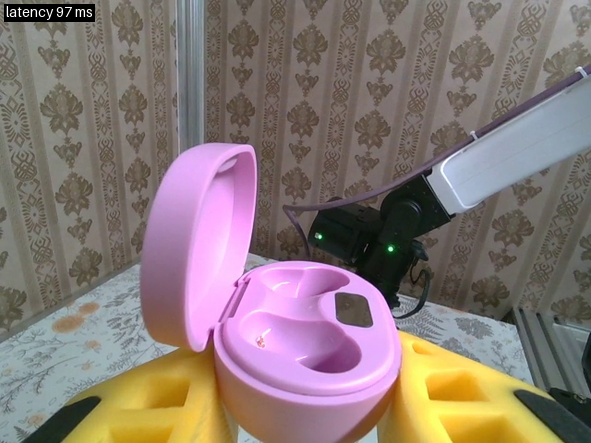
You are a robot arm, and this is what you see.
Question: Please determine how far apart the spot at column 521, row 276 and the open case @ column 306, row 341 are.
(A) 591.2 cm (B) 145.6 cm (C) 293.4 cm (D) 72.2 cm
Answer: (D) 72.2 cm

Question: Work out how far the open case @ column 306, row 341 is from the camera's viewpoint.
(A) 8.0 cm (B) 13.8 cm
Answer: (A) 8.0 cm

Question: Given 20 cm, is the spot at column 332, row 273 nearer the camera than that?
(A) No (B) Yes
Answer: (B) Yes

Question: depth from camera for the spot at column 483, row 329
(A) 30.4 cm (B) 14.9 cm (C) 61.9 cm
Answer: (C) 61.9 cm

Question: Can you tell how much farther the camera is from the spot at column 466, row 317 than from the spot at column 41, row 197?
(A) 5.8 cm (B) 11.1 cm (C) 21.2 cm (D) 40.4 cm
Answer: (B) 11.1 cm

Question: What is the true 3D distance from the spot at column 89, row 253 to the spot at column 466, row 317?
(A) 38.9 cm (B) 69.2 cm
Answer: (B) 69.2 cm

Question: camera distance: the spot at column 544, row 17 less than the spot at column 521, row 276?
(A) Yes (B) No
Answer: (A) Yes

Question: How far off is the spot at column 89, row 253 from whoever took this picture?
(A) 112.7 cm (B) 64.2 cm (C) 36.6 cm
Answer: (B) 64.2 cm

